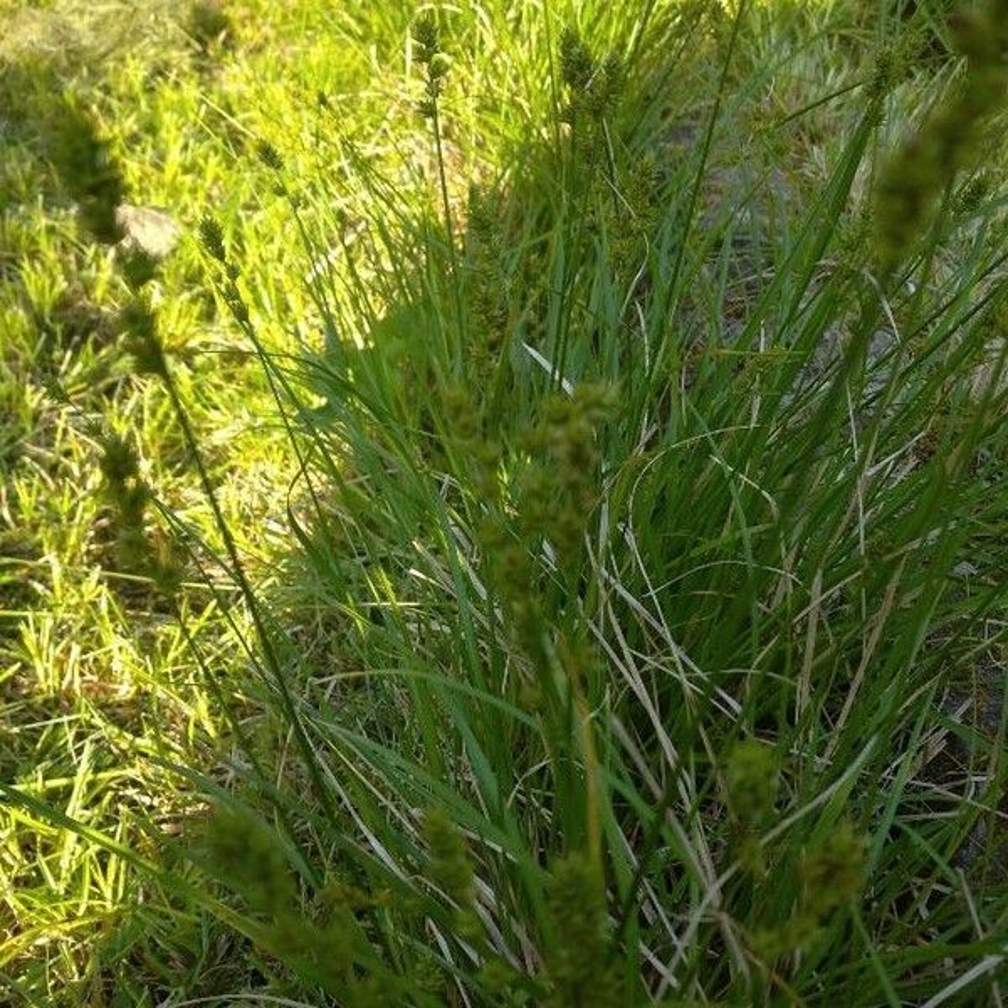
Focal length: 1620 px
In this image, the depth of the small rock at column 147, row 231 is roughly 66.0 inches.
